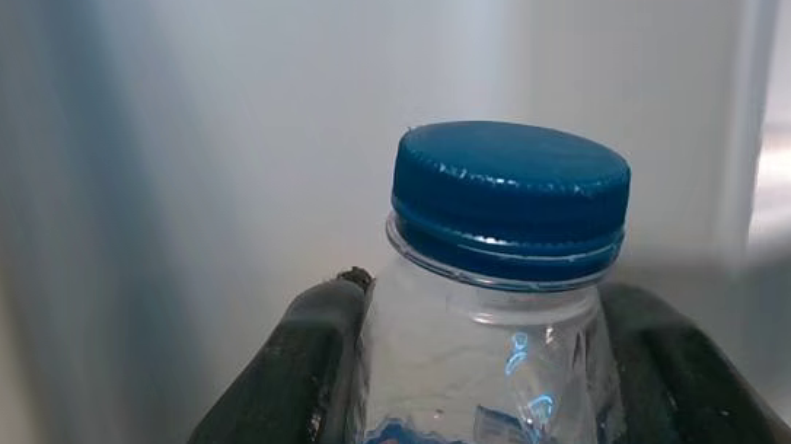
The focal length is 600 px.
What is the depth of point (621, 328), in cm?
7.7
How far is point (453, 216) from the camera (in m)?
0.068
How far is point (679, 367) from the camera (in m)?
0.069
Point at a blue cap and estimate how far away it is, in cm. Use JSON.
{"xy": [513, 195], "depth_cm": 6.6}
